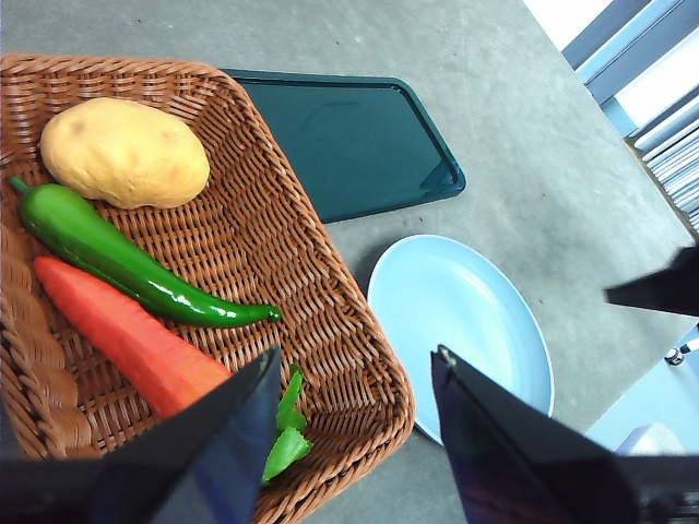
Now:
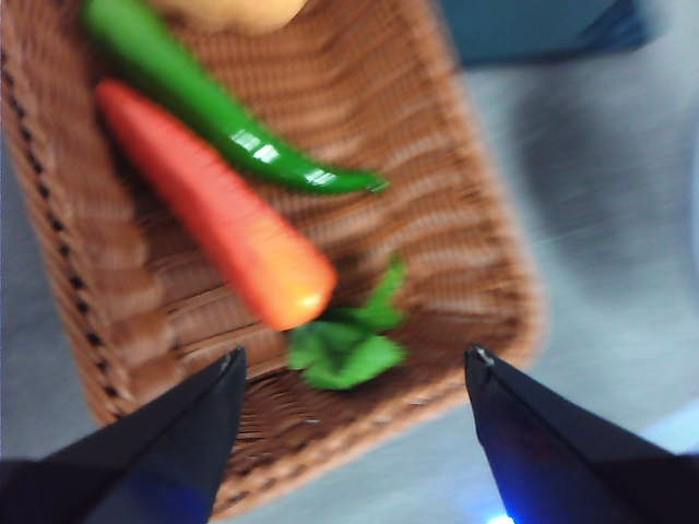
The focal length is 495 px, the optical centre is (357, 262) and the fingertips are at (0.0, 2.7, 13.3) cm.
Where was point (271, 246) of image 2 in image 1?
[193, 370]
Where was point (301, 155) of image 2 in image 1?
[212, 296]
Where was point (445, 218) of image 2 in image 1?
[332, 331]
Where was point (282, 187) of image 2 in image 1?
[197, 323]
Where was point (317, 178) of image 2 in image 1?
[226, 312]
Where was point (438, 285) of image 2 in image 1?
[332, 388]
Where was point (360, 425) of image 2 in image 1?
[287, 506]
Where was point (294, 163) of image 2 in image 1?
[207, 302]
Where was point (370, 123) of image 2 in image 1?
[262, 267]
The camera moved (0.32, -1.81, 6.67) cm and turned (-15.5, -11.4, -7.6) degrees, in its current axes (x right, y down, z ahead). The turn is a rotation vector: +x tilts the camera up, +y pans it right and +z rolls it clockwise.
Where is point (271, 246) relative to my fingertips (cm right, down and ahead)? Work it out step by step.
Same point in image 1: (193, 370)
Lens distortion: small
Corrected for the turn = (193, 370) rotated by (15.5, 11.4, 7.6) degrees = (296, 218)
Disparity in y = 218 - 246 = -28 px
Pixels from centre = 218 - 262 = -44 px
Depth = (focal length · move down - pixels from centre · move ahead) / disparity = (495 · (-1.81) - (-44) · 6.67) / (-28) = (-895.95 - (-293.48)) / (-28) = -602.47 / (-28) = 21.5 cm
Right of the camera = (x - centre x) · depth / focal length = (271 - 357) · 21.5 / 495 = -3.7 cm
Down from the camera = (y - centre y) · depth / focal length = (246 - 262) · 21.5 / 495 = -0.7 cm
Offset = (right, down, depth) - fingertips = (-3.7, -0.7, 21.5) - (0.0, 2.7, 13.3) = (-3.7, -3.4, 8.2) cm
Between the fingers? no
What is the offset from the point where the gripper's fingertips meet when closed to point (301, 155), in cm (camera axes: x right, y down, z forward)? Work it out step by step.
Same point in image 1: (212, 296)
Lens distortion: small
Corrected for the turn = (212, 296) rotated by (15.5, 11.4, 7.6) degrees = (318, 149)
Disparity in x = 318 - 301 = 17 px
Pixels from centre = 318 - 357 = -39 px
Depth = (focal length · move right - pixels from centre · move ahead) / disparity = (495 · 0.32 - (-39) · 6.67) / 17 = (158.4 - (-260.13)) / 17 = 418.53 / 17 = 24.6 cm
Right of the camera = (x - centre x) · depth / focal length = (301 - 357) · 24.6 / 495 = -2.8 cm
Down from the camera = (y - centre y) · depth / focal length = (155 - 262) · 24.6 / 495 = -5.3 cm
Offset = (right, down, depth) - fingertips = (-2.8, -5.3, 24.6) - (0.0, 2.7, 13.3) = (-2.8, -8.0, 11.3) cm
Between the fingers? no
